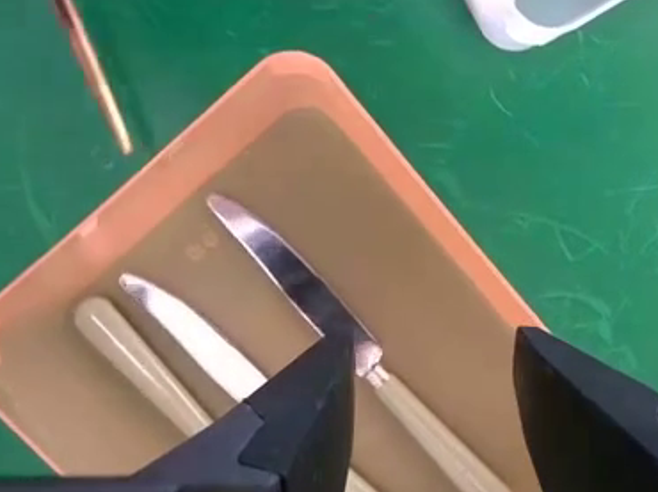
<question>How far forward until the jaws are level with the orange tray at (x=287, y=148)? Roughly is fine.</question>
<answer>19cm</answer>
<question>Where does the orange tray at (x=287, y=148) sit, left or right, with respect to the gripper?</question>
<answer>left</answer>
